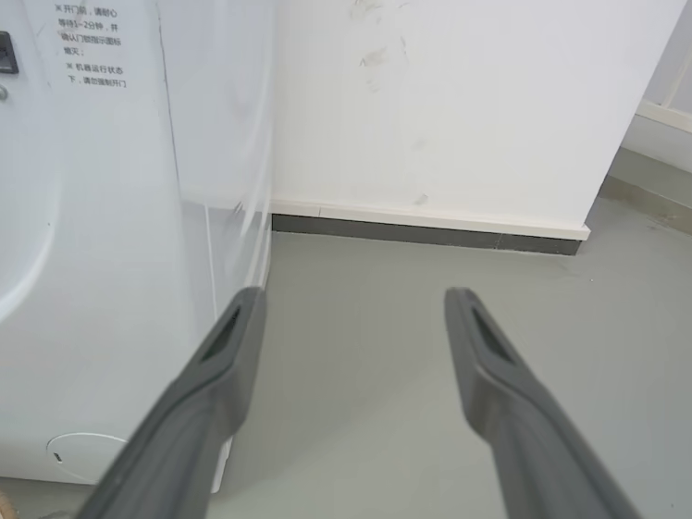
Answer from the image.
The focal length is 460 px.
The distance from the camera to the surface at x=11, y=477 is 51.0 cm.
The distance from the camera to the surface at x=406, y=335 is 78.3 cm.
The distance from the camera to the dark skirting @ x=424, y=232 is 100.1 cm.
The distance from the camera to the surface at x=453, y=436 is 62.8 cm.
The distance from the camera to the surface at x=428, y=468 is 58.5 cm.
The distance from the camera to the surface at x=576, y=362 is 76.7 cm.
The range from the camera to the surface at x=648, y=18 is 76.8 cm.
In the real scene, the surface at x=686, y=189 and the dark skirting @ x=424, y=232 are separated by 84.8 cm, point to point.
